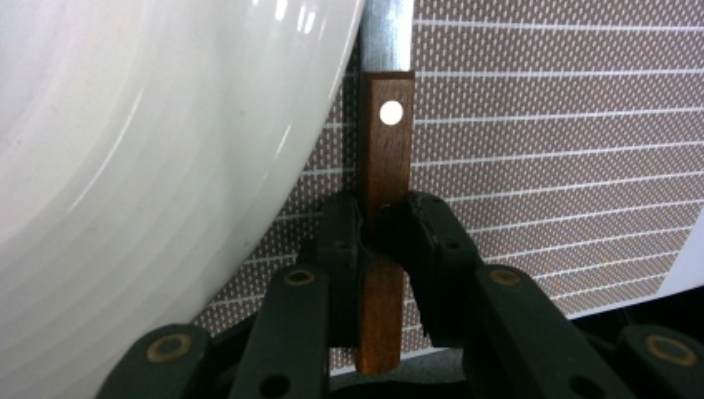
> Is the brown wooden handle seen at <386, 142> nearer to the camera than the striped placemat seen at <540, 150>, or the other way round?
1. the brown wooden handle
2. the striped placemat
1. the brown wooden handle
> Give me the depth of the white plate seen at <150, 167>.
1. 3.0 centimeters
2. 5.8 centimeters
2. 5.8 centimeters
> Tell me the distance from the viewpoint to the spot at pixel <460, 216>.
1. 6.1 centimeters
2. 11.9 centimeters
2. 11.9 centimeters
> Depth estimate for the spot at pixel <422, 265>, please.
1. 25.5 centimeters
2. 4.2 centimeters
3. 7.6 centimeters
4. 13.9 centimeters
3. 7.6 centimeters
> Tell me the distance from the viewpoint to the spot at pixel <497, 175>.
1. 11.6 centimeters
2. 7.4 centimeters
1. 11.6 centimeters
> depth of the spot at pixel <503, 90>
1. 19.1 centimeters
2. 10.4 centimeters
2. 10.4 centimeters
